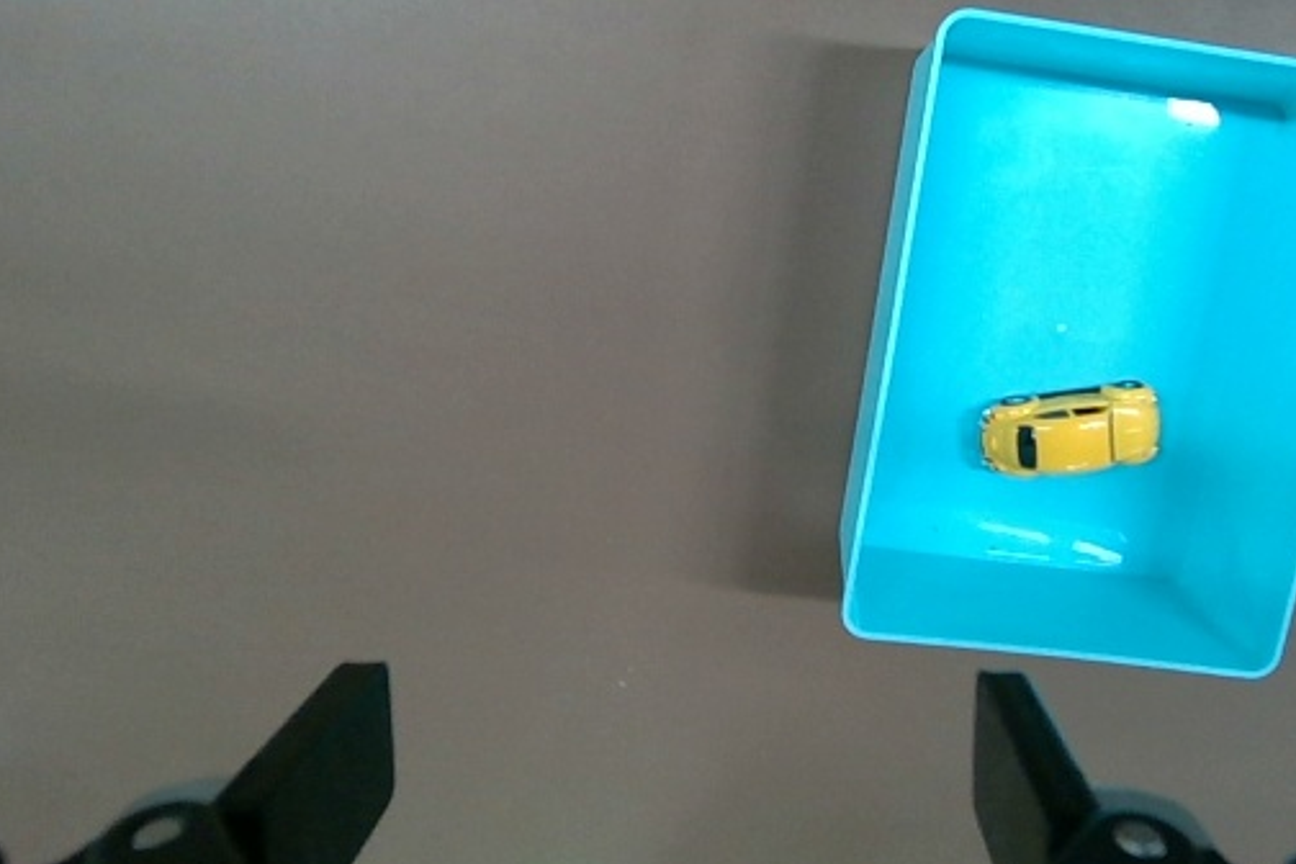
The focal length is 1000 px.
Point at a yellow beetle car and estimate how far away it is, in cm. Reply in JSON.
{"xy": [1091, 428], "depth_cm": 57.7}
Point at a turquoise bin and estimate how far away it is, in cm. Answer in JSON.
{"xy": [1125, 204], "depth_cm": 58.3}
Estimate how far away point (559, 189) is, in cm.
57.1
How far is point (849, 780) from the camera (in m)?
0.65
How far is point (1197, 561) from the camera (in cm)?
59.9
